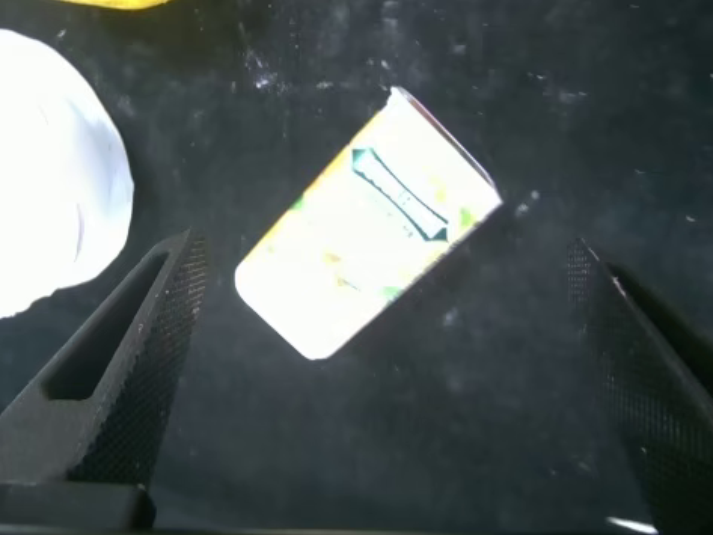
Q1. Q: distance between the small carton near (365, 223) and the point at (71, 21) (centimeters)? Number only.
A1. 13.8

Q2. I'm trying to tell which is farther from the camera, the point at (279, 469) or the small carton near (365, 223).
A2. point at (279, 469)

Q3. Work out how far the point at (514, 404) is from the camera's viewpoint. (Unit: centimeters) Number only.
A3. 19.7

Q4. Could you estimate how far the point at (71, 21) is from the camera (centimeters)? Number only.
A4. 17.8

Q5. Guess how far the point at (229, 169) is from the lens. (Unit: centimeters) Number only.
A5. 18.6

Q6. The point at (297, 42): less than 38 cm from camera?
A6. Yep.

